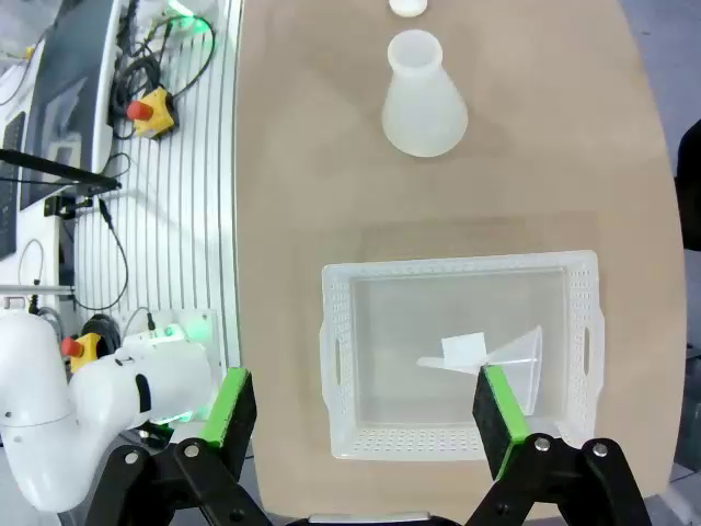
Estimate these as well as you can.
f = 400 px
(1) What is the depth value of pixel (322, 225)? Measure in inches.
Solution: Around 19.5 inches.
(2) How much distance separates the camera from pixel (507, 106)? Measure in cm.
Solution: The camera is 44.7 centimetres from pixel (507, 106).
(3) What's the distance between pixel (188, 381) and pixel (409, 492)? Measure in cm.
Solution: Straight line: 38.9 centimetres.
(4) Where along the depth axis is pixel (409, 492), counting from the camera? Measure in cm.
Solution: It's about 45.9 centimetres away.
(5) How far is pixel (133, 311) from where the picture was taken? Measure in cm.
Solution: Its depth is about 71.9 centimetres.
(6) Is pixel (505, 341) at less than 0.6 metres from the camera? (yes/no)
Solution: Yes.
